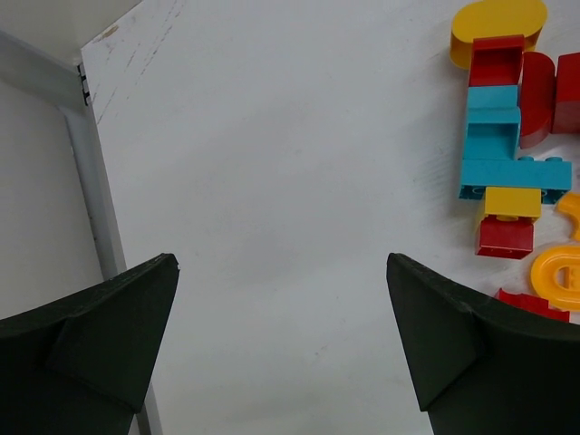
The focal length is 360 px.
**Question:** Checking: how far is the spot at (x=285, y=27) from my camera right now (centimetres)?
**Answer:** 37.7

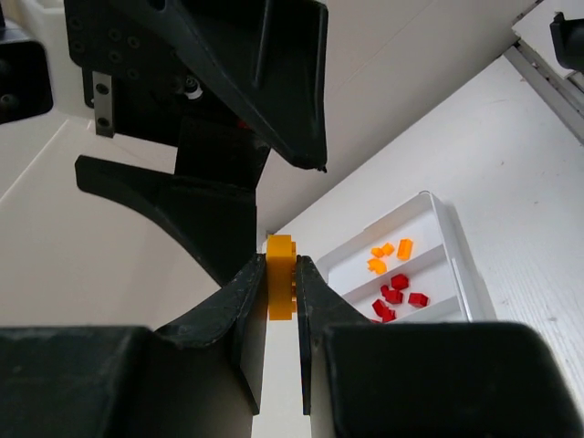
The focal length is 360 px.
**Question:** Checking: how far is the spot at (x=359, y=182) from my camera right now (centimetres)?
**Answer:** 77.1

